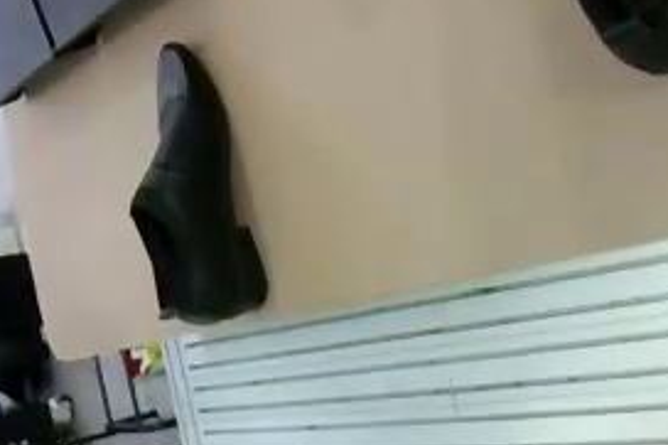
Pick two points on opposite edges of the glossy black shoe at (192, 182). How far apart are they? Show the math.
Actual size ≈ 8.9 cm
Edges: (135, 197), (228, 174)
Size in pixels = sqrt((228 - 135)^2 + (197 - 174)^2) = 96 px
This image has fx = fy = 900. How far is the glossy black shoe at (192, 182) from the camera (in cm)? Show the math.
Distance from the camera = focal length * actual size / size in pixels = 900 * 8.9 / 96 = 83.4 cm
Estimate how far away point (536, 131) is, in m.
0.59
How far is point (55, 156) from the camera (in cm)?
107.0
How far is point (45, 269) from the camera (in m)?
1.15
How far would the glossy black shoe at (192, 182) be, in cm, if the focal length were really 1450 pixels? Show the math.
Distance from the camera = focal length * actual size / size in pixels = 1450 * 8.9 / 96 = 134.4 cm
